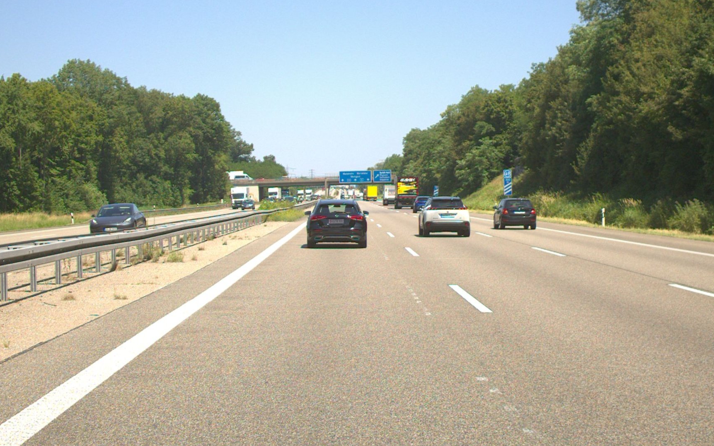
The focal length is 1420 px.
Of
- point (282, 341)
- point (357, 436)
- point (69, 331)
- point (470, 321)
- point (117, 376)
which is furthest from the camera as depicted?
point (470, 321)

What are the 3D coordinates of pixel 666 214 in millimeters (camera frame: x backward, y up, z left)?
(-66953, 404, -14579)

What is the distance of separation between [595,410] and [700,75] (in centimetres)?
6143

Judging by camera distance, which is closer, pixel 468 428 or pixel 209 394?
pixel 468 428

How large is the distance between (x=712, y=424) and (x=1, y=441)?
4.77m

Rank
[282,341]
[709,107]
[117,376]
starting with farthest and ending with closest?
[709,107] > [282,341] > [117,376]

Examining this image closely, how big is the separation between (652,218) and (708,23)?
10.1 m

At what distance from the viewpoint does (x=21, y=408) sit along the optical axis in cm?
1051

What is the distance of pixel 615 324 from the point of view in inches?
696

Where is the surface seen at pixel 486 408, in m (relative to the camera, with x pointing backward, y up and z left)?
(-10.54, -1.37, -0.96)

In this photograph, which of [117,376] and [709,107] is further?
[709,107]

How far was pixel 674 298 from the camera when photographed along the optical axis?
2211cm

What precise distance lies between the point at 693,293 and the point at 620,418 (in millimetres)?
13684

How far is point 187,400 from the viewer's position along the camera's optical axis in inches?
429

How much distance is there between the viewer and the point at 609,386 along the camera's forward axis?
463 inches

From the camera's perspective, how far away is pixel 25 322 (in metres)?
17.8

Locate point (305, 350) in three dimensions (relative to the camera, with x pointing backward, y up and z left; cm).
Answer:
(-1440, -129, 52)

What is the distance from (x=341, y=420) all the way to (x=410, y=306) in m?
10.4

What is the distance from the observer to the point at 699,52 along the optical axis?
2801 inches

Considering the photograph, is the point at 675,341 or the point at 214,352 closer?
the point at 214,352

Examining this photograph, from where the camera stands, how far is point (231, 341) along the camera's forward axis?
50.5ft

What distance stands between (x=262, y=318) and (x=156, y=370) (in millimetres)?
5616

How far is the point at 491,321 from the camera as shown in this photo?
1802 cm
